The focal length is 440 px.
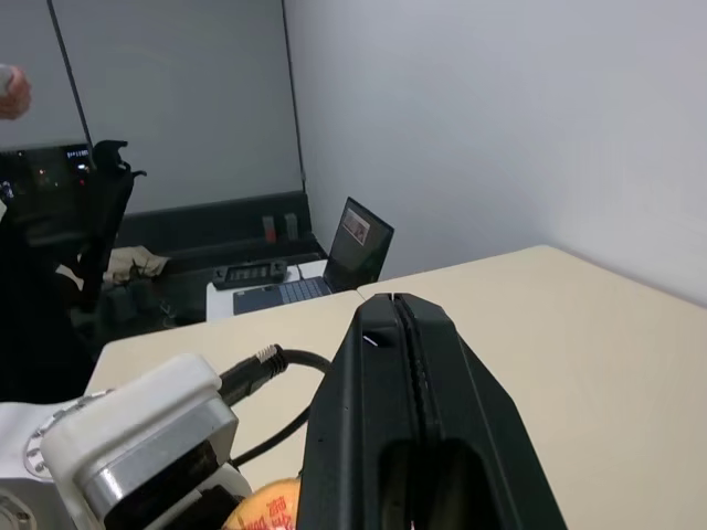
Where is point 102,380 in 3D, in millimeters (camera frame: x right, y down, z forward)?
(-321, 147, 561)

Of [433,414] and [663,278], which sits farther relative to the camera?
[663,278]

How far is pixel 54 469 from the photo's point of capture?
3.76 inches

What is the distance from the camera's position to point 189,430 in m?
0.11

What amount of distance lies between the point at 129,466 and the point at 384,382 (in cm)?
7.2

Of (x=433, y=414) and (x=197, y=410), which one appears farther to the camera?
(x=197, y=410)

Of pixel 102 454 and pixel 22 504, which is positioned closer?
pixel 102 454

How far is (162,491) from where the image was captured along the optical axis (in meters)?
0.11

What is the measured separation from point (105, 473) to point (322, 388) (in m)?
0.06

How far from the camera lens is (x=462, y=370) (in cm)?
6.8

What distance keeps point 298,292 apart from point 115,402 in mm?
893

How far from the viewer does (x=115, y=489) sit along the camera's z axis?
0.313 feet

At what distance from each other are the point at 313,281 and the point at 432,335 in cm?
97.6

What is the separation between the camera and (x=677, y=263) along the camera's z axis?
619 mm

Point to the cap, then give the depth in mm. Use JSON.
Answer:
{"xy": [272, 512], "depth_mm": 114}

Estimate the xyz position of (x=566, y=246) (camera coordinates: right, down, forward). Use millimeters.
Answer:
(400, -40, 783)

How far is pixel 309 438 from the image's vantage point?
2.47 inches

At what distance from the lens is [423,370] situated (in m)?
0.07
